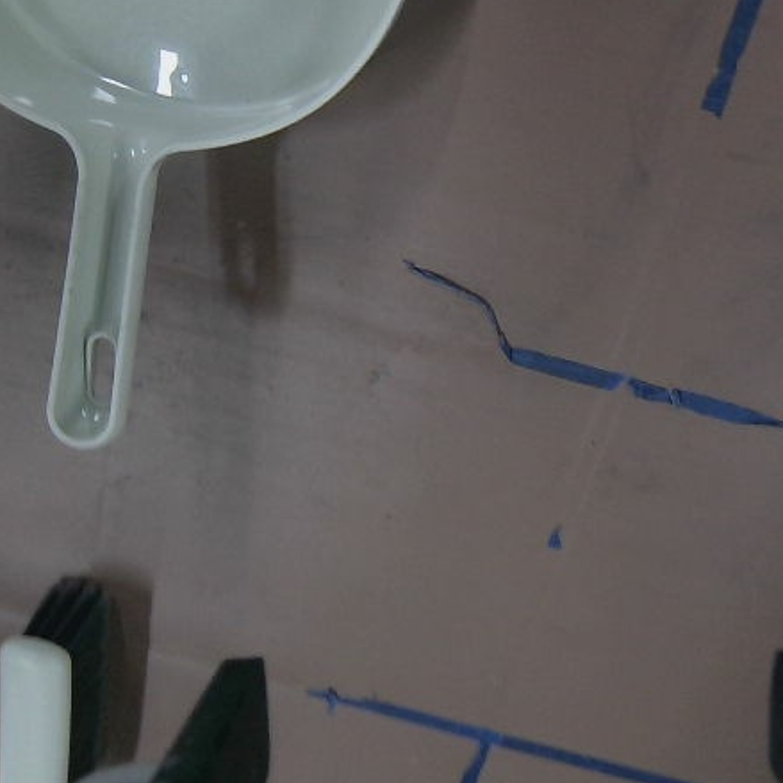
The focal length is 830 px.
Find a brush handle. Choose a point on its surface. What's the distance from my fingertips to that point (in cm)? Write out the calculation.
Where the fingertips would meet: at (515, 675), depth ≈ 16.0 cm
Brush handle: at (32, 662), depth ≈ 44.1 cm
Ahead = object depth - fingertip depth = 44.1 - 16.0 = 28.1 cm
Right of the fingertips ≈ -23.6 cm
Down from the fingertips ≈ 9.5 cm
Distance = √(ahead² + right² + down²) = √(28.1² + (-23.6)² + 9.5²) = 37.9 cm
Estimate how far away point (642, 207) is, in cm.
39.0
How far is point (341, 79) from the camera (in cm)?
32.9
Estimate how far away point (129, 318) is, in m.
0.344
